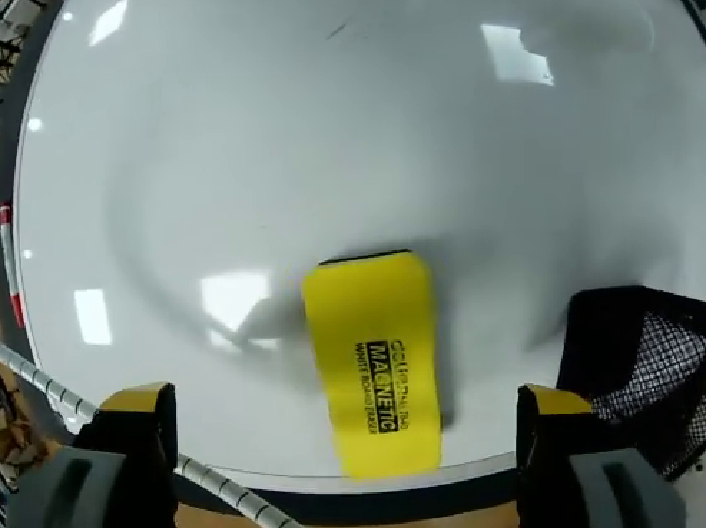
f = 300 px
> how far between point (x=310, y=188) and point (x=428, y=198)
Measure in metres. Digits only.
0.055
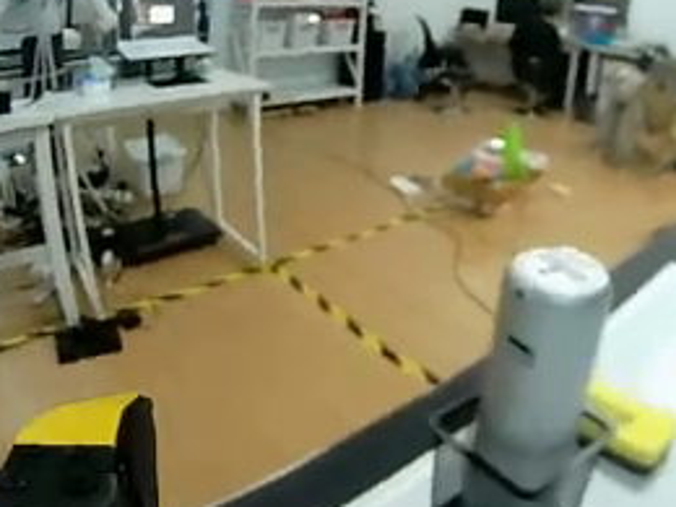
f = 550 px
> how far between point (x=500, y=6) and point (x=552, y=219)
Measure in metres. Digits only.
3.551
